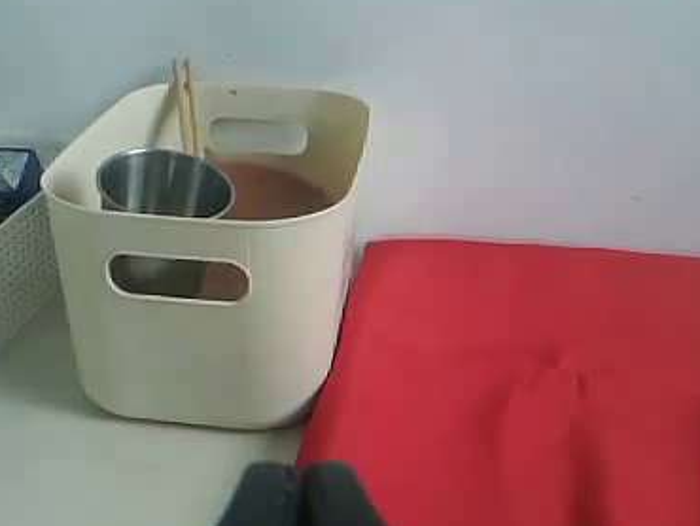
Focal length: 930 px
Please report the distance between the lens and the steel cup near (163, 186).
53.4 cm.
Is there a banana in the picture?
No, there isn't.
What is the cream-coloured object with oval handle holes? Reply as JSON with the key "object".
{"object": "plastic storage bin"}
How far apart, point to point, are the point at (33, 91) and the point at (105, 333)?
30.0 cm.
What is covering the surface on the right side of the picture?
It is a red cloth.
